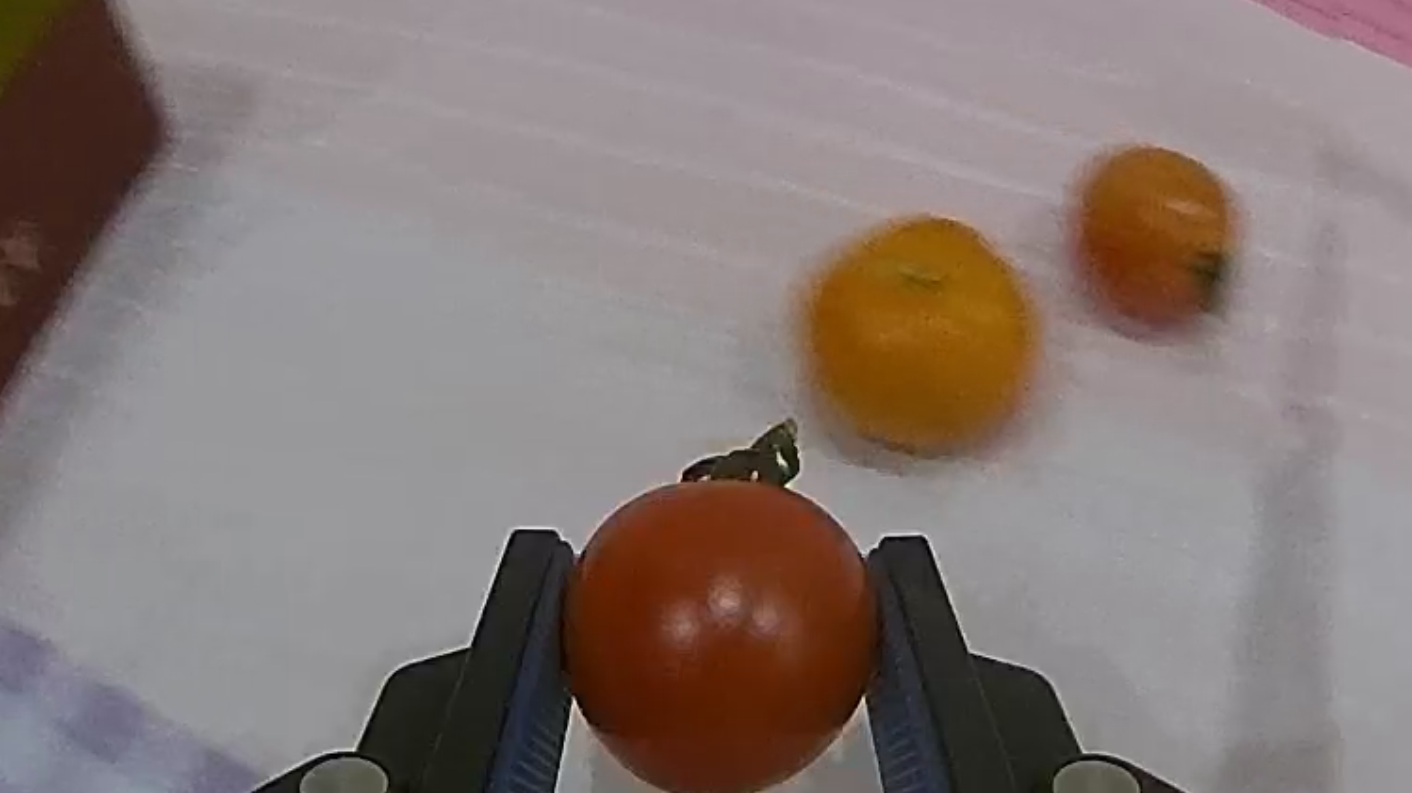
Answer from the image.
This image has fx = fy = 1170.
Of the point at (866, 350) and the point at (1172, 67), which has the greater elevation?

the point at (866, 350)

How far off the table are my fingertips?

5.1 cm

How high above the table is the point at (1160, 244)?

1.9 cm

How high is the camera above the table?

17.3 cm

